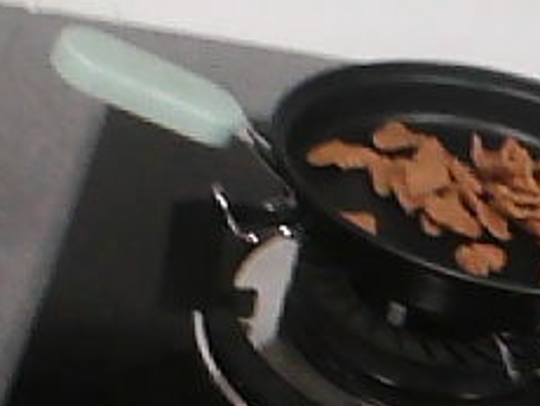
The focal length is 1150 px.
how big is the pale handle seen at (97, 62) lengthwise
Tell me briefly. It comes to about 6.6 centimetres.
